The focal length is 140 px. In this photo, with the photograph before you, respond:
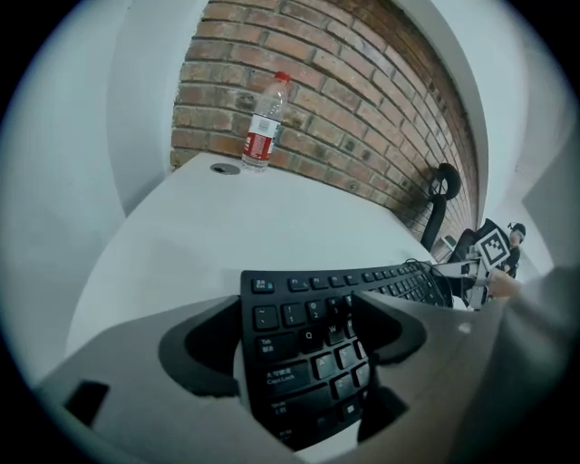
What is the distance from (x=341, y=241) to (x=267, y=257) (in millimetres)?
135

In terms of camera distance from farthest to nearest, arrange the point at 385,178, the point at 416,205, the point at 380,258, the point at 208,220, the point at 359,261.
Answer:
the point at 416,205 → the point at 385,178 → the point at 380,258 → the point at 359,261 → the point at 208,220

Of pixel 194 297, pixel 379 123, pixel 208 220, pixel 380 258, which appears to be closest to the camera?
pixel 194 297

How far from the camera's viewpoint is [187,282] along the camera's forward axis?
0.096 m

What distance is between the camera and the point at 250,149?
26.5cm

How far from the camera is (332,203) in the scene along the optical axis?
33.9 cm

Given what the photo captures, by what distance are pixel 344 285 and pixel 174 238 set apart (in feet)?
0.582

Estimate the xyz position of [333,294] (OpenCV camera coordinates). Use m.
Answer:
(0.036, 0.060, 0.117)

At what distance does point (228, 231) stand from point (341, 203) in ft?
1.019

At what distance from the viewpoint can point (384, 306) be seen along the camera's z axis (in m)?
0.062

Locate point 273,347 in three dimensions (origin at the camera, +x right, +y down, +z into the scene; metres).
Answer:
(-0.013, 0.074, 0.071)

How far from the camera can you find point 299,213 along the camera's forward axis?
243mm

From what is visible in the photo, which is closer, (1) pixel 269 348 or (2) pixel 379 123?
(1) pixel 269 348

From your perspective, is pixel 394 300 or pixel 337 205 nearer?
pixel 394 300

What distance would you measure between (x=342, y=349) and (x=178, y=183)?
297 millimetres

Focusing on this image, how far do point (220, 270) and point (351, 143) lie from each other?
0.469m

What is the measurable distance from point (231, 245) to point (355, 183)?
486 millimetres

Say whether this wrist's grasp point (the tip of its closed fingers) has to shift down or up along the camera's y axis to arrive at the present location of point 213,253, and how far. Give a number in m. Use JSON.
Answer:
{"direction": "up", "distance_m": 0.030}

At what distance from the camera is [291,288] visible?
99 millimetres

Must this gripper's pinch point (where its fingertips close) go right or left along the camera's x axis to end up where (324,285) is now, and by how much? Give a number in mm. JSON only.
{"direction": "right", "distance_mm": 20}

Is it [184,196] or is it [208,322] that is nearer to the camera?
[208,322]

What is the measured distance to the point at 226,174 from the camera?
254 mm

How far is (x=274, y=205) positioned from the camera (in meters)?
0.232

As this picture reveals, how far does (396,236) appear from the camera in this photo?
36.0cm

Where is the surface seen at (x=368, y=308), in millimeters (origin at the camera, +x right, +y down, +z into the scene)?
(47, 49, 72)

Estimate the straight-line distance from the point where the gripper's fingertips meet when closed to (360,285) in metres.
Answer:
0.057

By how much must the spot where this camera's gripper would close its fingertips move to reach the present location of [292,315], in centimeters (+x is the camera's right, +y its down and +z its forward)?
(-0.9, 0.5, -2.5)
